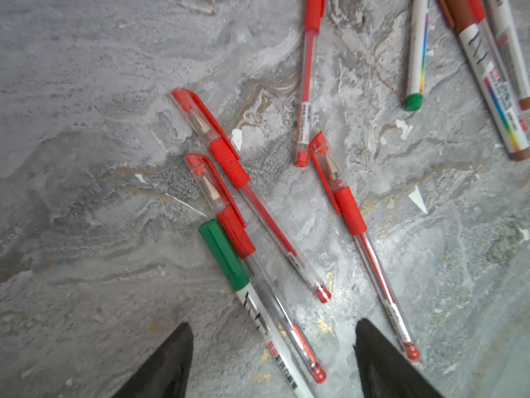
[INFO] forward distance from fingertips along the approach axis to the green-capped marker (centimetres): 2.4
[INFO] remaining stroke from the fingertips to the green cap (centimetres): 3.7
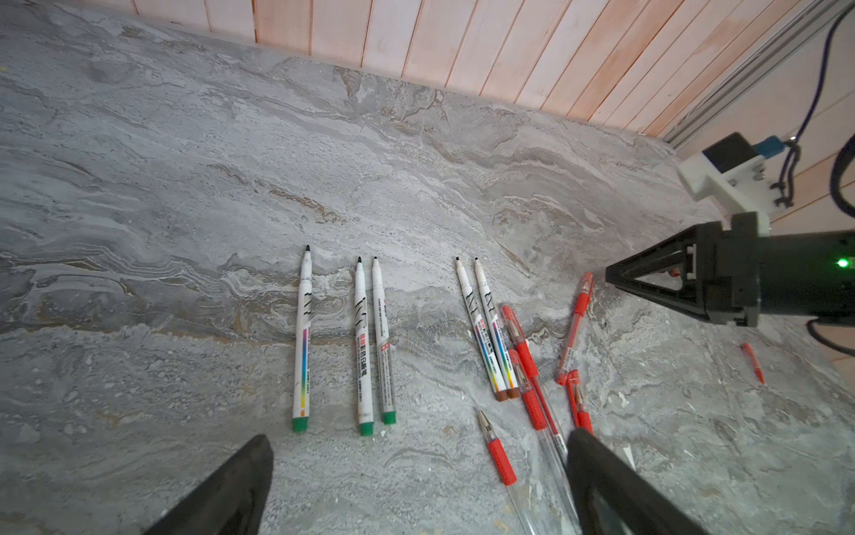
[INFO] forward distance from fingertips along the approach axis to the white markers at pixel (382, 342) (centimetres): 12.3
